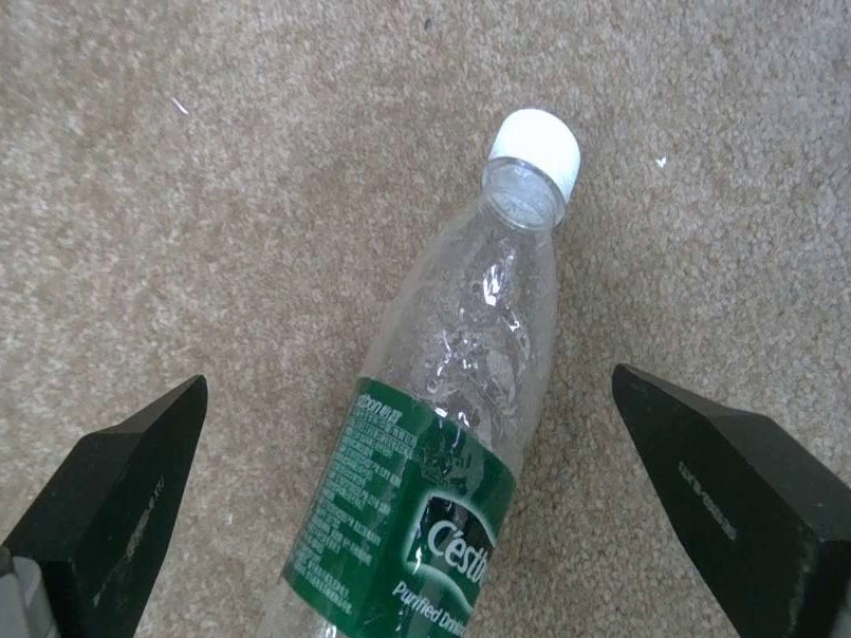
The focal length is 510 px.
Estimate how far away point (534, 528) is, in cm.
19.5
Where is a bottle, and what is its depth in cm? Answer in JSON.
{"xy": [372, 603], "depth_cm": 13.3}
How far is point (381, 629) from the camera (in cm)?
13.2
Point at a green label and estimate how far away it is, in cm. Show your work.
Pixel: (396, 540)
Edge pixels: (314, 499), (486, 568)
Apparent size = sqrt((486 - 314)**2 + (568 - 499)**2) = 185 px
True size ~ 5.1 cm
Distance = focal length * true size / apparent size = 510 * 5.1 / 185 = 14.1 cm
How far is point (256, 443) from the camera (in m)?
0.208
